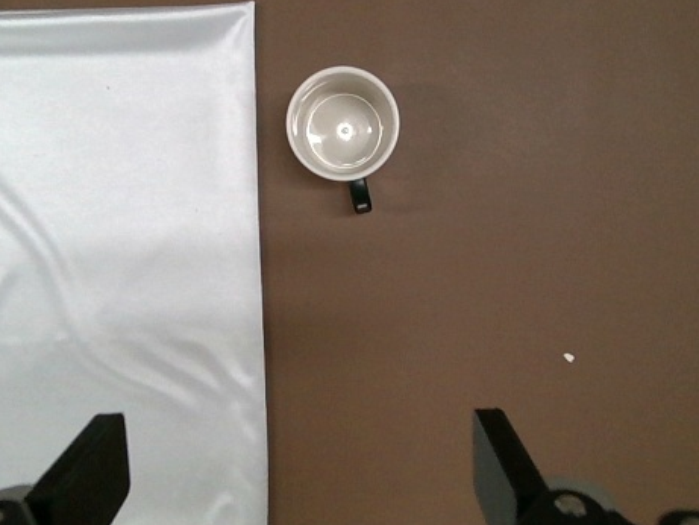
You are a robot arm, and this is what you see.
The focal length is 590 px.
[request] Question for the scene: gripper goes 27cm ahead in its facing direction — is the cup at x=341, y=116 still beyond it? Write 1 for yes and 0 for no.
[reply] 1
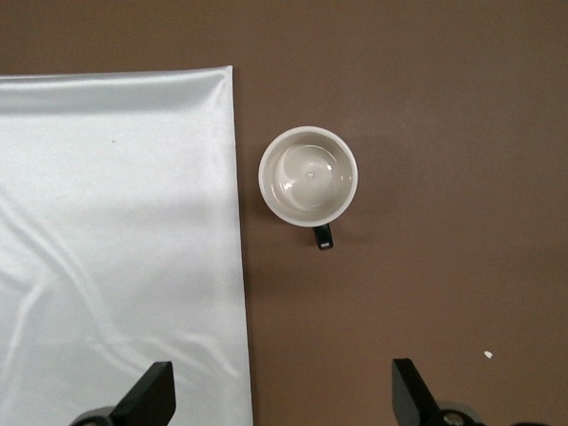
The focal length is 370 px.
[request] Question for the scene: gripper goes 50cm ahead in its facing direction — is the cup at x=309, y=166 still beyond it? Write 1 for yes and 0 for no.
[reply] 0
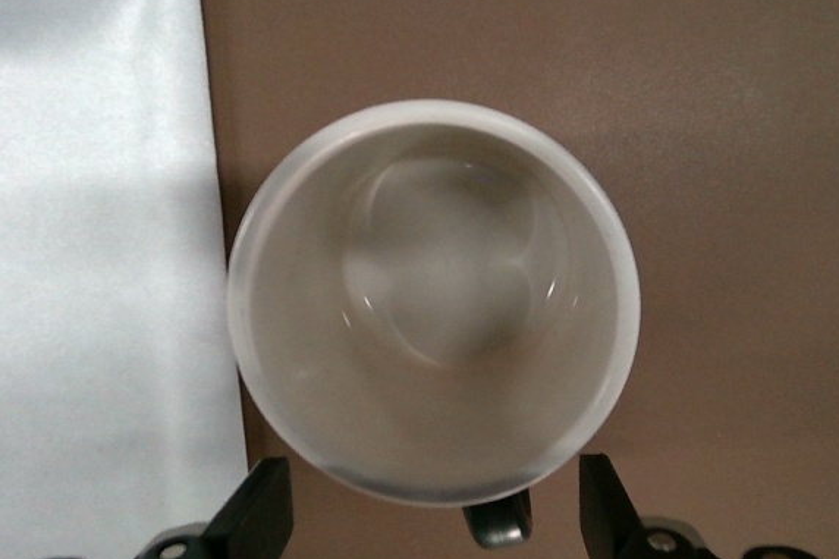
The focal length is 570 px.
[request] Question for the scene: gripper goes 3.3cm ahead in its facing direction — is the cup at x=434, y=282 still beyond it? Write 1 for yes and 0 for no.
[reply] 1
